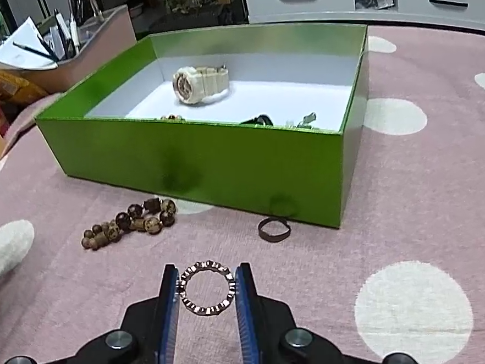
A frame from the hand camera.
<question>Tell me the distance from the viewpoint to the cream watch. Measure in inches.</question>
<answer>It's roughly 14.0 inches from the lens.</answer>
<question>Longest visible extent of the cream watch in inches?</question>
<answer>Somewhere around 2.5 inches.</answer>
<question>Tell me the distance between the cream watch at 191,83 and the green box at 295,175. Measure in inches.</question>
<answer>Somewhere around 8.0 inches.</answer>
